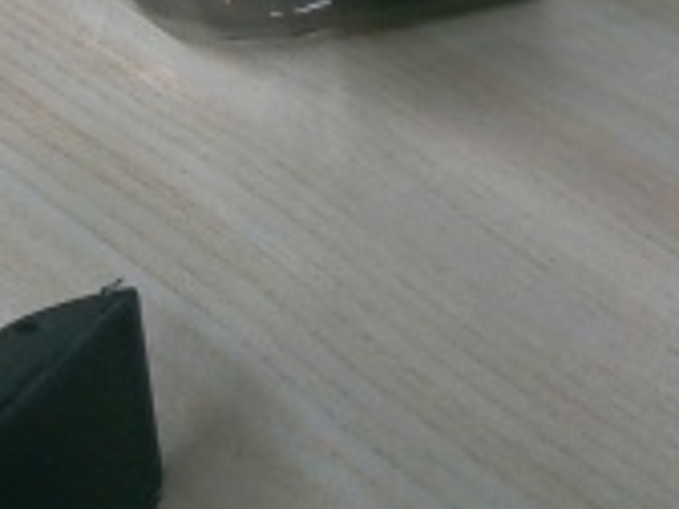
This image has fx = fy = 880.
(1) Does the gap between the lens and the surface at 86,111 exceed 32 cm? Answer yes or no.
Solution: No.
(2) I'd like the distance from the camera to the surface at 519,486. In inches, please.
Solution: About 3.7 in.
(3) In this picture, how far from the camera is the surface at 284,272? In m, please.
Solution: About 0.111 m.
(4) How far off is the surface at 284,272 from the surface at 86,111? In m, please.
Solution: About 0.039 m.
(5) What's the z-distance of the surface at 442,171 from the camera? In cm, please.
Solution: About 11.5 cm.
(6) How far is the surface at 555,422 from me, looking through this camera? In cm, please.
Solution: About 9.7 cm.
